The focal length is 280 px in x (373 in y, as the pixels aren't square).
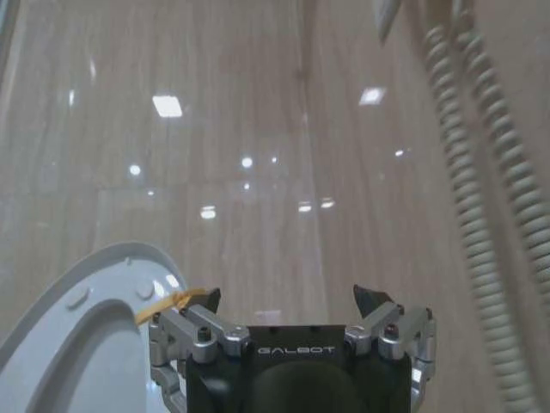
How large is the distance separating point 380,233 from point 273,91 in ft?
2.187

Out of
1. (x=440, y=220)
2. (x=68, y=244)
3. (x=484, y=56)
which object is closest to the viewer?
(x=484, y=56)

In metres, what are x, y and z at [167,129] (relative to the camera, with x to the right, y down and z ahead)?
(-0.368, -0.203, 0.893)

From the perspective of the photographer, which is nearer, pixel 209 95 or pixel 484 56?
pixel 484 56

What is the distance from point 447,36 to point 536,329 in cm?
17.8

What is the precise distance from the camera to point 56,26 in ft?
3.208

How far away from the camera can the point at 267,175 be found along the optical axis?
87.7 centimetres

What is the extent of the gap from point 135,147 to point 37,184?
28.6cm

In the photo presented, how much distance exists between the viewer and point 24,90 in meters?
0.905

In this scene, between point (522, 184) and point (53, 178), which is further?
point (53, 178)

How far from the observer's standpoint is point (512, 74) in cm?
19.2

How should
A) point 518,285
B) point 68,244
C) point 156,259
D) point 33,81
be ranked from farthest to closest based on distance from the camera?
point 33,81
point 68,244
point 156,259
point 518,285

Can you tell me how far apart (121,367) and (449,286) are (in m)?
0.550

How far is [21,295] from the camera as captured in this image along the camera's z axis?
0.695 meters

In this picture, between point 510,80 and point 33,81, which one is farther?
point 33,81

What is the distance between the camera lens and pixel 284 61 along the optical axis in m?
1.002

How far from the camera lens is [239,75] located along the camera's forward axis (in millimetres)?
975

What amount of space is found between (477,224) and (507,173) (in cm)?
3.6

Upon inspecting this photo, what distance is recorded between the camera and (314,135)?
856mm

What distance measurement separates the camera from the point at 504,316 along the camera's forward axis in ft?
0.578

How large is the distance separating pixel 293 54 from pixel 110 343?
0.882 meters

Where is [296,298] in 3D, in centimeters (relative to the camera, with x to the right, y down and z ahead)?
(4.7, 17.6, 75.8)

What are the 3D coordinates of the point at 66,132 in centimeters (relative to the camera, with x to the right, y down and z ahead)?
(-68.6, -19.2, 86.7)
